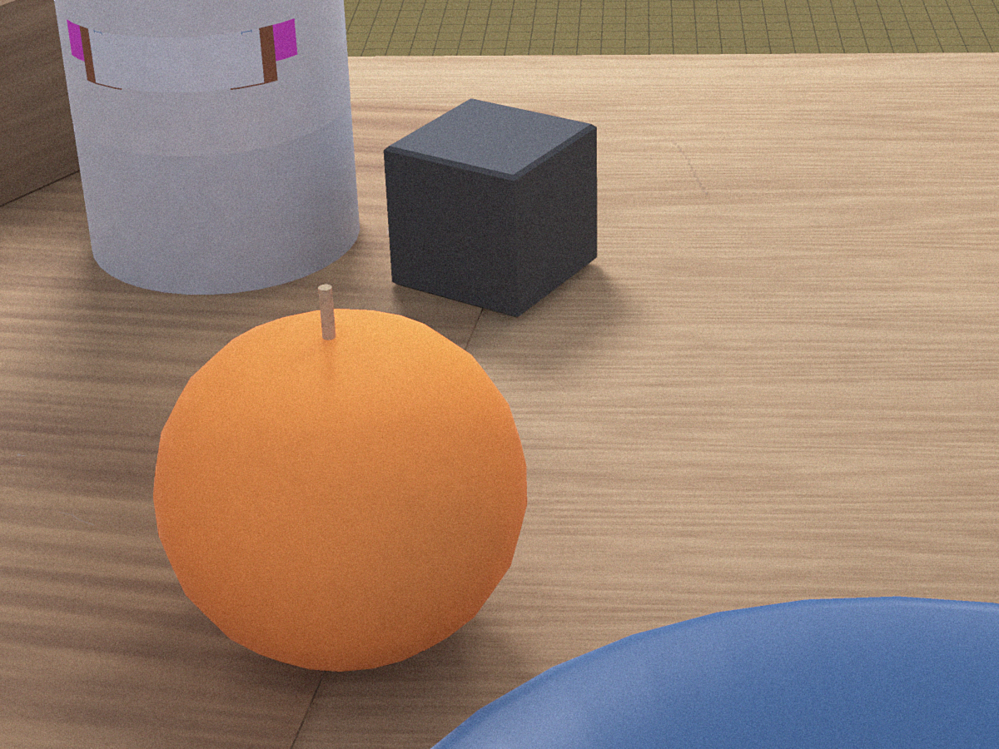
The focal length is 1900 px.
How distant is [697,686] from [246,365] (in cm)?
9.9

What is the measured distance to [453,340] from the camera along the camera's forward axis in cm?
48.4

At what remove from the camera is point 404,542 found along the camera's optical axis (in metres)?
0.33

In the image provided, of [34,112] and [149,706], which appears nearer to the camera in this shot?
[149,706]

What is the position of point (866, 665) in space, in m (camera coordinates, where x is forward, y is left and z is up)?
(0.342, -0.066, -0.052)

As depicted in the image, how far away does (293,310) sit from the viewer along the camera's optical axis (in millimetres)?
501

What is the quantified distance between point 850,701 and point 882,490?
0.09m

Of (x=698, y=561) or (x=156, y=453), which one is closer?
(x=698, y=561)

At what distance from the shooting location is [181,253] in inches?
19.87

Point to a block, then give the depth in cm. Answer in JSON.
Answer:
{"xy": [492, 205], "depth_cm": 48.0}

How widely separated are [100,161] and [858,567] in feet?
0.76

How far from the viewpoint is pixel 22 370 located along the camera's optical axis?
47.7cm

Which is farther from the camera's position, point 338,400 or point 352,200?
point 352,200

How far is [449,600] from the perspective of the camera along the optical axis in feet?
1.13

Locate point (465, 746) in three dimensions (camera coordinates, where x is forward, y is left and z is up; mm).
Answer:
(319, 6, -62)

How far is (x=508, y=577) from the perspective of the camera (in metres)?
0.40

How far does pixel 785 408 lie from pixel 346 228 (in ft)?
0.47

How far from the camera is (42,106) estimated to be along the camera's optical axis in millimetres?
565
